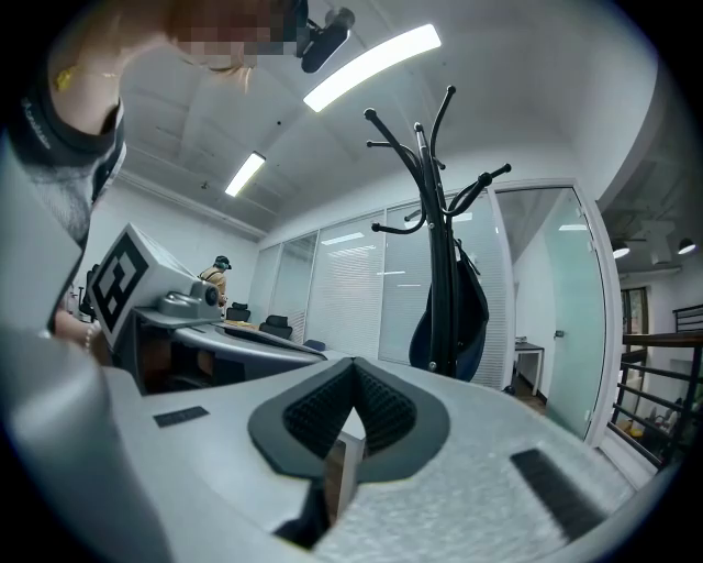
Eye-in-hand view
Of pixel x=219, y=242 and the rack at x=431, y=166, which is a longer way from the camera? Pixel x=219, y=242 is further.
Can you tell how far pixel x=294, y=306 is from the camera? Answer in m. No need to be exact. It's roughly 2.4 m from the lens.
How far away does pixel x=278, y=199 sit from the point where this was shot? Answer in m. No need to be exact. 3.5 m or so.
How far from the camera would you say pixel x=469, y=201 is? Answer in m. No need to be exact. It's 0.2 m away.
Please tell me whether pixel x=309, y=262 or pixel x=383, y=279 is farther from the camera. Pixel x=309, y=262.
